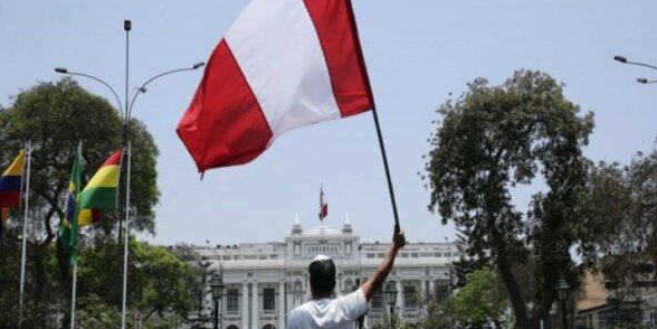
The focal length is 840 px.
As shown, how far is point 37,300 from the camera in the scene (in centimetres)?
3008

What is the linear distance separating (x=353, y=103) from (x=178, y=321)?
118 feet

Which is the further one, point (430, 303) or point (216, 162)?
point (430, 303)

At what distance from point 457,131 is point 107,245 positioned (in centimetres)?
1508

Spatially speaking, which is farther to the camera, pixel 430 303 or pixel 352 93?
pixel 430 303

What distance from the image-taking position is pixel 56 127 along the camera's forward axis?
3345cm

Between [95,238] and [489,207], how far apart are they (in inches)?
638

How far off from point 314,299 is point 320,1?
2520 mm

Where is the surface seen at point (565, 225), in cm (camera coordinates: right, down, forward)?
(810, 208, 2851)

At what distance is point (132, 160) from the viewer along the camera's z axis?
34305 mm

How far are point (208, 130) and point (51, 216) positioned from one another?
3061 cm

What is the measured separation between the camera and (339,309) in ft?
13.6

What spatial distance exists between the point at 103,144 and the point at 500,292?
23375mm

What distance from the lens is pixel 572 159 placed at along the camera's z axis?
2978 cm

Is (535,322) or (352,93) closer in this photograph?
(352,93)

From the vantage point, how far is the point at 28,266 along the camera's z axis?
35.8 m

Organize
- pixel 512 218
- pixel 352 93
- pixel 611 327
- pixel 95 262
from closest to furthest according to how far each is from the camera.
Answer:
1. pixel 352 93
2. pixel 512 218
3. pixel 95 262
4. pixel 611 327

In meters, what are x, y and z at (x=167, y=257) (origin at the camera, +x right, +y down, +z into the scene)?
(-9.83, 5.68, 50.95)

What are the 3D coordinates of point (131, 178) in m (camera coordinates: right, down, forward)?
(-8.19, 0.58, 34.77)

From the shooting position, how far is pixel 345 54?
5.87m

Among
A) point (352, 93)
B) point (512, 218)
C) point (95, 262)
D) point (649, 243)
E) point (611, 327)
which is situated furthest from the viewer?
point (611, 327)

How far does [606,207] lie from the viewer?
25.0 m

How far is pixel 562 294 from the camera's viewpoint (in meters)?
23.2
